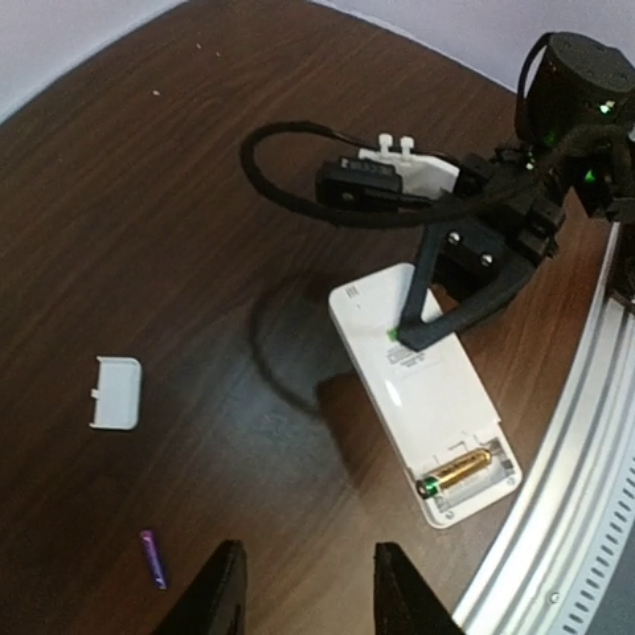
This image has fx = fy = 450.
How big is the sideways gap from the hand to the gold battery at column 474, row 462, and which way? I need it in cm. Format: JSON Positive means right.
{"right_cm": 8.1}
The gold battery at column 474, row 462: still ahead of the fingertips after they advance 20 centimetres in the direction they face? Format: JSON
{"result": false}
